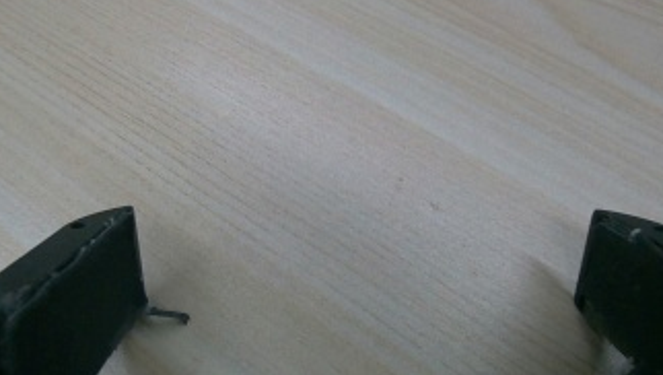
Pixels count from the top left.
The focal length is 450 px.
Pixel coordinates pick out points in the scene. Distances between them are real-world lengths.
The segment joining the spot at pixel <515, 190> and the spot at pixel <653, 299> has a length of 1.9 inches.
The spot at pixel <159, 283> lies at roughly 4.0 inches from the camera.
The spot at pixel <458, 312> sits 4.0 inches from the camera.
In this image, the depth of the spot at pixel <303, 289> is roughly 4.1 inches.
Going straight from the spot at pixel <303, 289> to the spot at pixel <99, 254> covers 1.8 inches.
The spot at pixel <579, 143> lies at a distance from the spot at pixel <159, 283> of about 4.5 inches.
In this image, the spot at pixel <579, 143> is behind the spot at pixel <99, 254> by roughly 2.1 inches.
Checking the spot at pixel <653, 299> against the spot at pixel <515, 190>, the farther from the camera turns out to be the spot at pixel <515, 190>.
